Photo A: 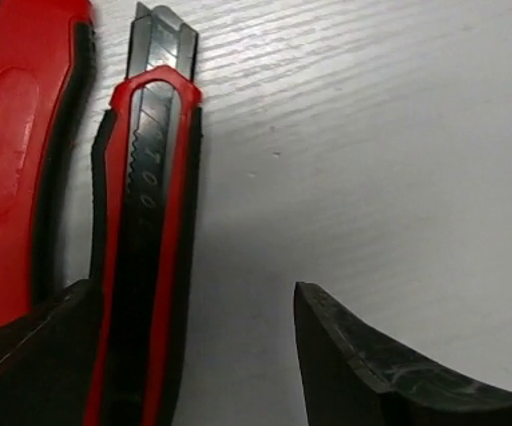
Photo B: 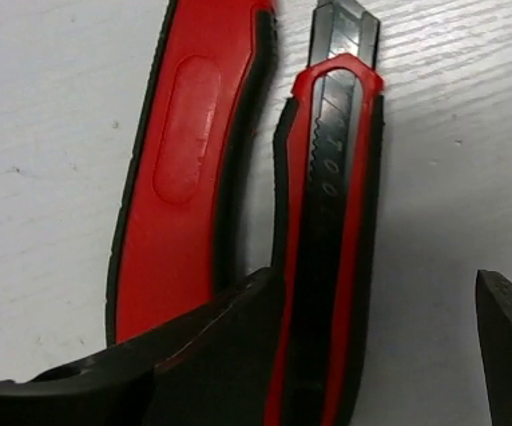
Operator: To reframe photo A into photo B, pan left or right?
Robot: left
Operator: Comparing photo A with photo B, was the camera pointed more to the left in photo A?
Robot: no
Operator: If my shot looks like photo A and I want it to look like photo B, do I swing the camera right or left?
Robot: left
